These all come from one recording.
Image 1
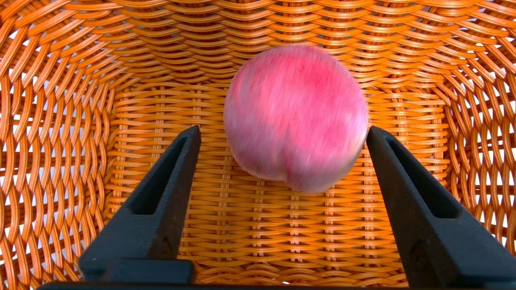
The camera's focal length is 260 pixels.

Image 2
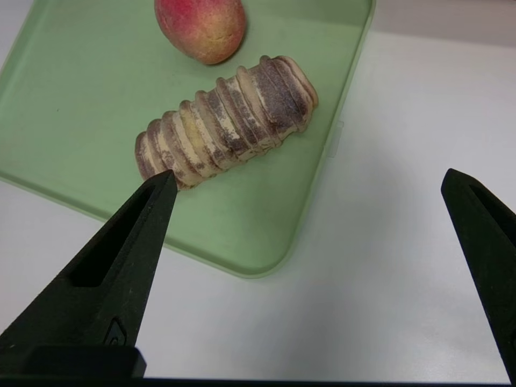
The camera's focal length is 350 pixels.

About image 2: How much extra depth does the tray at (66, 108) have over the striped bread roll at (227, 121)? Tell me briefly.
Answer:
by 112 millimeters
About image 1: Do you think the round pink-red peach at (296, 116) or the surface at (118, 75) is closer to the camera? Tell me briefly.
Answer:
The round pink-red peach at (296, 116), by the look of it.
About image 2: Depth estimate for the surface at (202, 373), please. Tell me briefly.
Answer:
Estimated at 264 millimeters.
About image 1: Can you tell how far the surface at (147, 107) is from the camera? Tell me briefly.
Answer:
It's roughly 176 millimeters from the lens.
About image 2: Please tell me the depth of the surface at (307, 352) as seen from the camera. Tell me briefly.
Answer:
That's 244 millimeters.
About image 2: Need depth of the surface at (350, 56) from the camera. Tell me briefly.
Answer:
Roughly 285 millimeters from the viewpoint.
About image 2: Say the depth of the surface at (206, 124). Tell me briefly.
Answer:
Somewhere near 261 millimeters.
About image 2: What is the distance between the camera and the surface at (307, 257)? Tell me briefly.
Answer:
That's 259 millimeters.
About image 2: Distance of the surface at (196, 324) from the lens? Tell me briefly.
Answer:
Depth: 274 millimeters.
